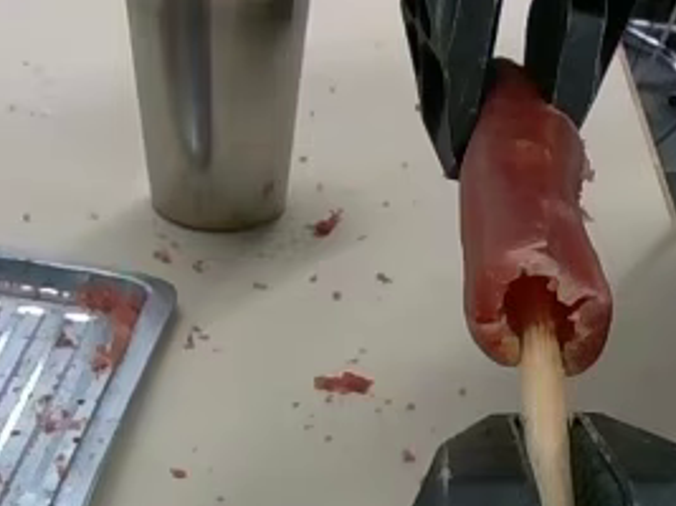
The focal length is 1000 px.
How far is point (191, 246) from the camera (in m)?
0.324
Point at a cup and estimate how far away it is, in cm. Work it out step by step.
Position in the image: (213, 46)
Opposite edges: (137, 78), (300, 78)
Size in the image = 300 − 137 = 163 px
Real size ≈ 5.1 cm
Distance from the camera = focal length × real size / size in the image = 1000 × 5.1 / 163 = 31.3 cm
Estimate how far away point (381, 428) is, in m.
0.265
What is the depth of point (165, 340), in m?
0.280
